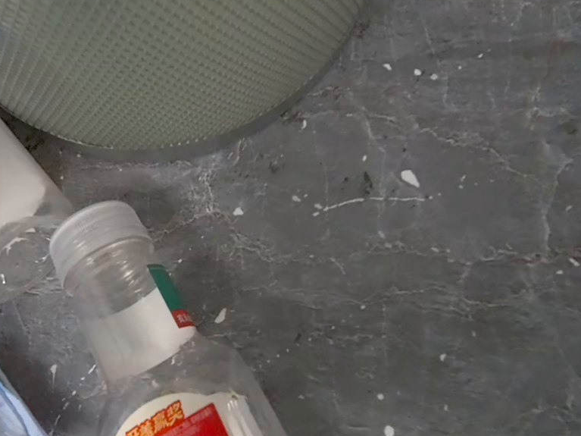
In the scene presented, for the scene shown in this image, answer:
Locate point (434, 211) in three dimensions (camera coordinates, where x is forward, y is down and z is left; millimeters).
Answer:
(245, -1, -60)

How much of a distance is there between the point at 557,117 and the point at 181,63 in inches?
6.96

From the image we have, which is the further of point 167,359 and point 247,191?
point 247,191

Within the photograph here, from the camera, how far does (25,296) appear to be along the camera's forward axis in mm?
216

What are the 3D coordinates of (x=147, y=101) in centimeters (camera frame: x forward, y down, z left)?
(18.5, -3.9, 5.3)

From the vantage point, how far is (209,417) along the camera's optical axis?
15.4 cm

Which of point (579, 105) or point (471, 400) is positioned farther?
point (579, 105)

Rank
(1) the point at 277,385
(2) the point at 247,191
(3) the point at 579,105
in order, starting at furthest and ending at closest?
(3) the point at 579,105 → (2) the point at 247,191 → (1) the point at 277,385

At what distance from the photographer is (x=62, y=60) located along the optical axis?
15.4 centimetres

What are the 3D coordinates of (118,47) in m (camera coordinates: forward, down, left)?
(0.150, -0.046, 0.051)

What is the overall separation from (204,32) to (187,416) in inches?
4.36

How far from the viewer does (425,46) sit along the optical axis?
26.5 cm

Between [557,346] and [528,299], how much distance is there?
2.1 centimetres

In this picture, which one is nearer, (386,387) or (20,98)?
(20,98)

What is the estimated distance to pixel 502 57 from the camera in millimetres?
267

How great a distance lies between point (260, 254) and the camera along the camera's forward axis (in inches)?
9.12

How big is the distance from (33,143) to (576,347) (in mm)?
255

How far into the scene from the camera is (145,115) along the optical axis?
0.638 ft

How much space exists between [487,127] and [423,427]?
5.03 inches

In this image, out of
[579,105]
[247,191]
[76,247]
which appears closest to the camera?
[76,247]

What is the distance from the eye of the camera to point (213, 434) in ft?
0.501

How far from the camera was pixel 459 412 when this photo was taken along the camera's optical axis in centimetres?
22.4

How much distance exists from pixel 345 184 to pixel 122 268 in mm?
109
